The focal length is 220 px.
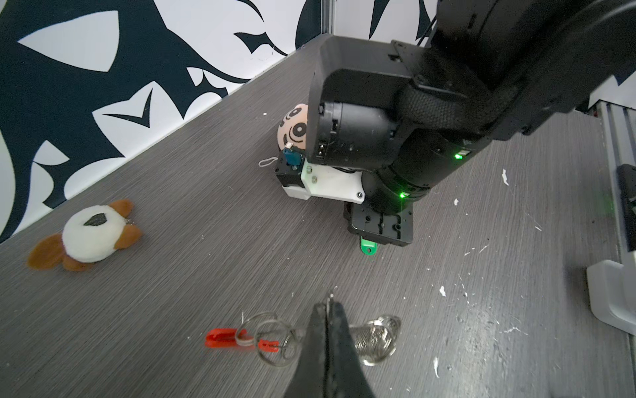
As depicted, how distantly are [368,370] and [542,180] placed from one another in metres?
0.40

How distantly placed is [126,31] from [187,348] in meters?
0.44

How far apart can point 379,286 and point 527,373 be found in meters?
0.17

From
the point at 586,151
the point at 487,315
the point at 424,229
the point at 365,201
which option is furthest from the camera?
the point at 586,151

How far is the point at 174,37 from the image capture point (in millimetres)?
403

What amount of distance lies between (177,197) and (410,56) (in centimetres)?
36.7

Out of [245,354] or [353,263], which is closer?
[245,354]

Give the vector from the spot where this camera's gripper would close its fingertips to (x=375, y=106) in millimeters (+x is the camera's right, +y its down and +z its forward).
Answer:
(28, -95, 31)

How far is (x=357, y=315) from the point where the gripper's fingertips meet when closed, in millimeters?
191

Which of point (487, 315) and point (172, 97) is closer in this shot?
point (487, 315)

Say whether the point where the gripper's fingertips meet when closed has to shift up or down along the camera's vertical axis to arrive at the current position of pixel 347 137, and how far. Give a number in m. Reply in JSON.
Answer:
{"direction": "up", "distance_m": 0.079}

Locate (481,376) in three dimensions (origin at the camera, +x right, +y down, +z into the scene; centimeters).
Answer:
(16.1, 18.2, 23.2)

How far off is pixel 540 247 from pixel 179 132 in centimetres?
62.2

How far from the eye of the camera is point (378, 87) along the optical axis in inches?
4.55

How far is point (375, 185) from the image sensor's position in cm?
20.3

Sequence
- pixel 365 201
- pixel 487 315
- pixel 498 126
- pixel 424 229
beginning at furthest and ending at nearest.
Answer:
pixel 424 229 → pixel 487 315 → pixel 365 201 → pixel 498 126

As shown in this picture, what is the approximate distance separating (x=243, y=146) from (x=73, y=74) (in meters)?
0.24

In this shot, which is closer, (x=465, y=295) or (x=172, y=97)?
(x=465, y=295)

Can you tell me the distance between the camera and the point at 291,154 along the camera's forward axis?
0.23m

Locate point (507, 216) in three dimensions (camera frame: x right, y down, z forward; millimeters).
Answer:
(277, 37, 340)

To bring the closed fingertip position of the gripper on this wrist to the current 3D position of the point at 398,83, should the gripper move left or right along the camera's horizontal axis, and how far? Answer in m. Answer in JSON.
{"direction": "right", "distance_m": 0.038}

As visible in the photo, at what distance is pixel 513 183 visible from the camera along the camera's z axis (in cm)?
37.5

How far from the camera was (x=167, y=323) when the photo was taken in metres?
0.25

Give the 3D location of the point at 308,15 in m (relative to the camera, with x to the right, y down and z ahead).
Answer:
(-0.053, -0.484, 0.661)

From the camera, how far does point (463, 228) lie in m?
0.33

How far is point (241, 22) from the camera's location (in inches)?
19.55

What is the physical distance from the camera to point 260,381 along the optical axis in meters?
0.23
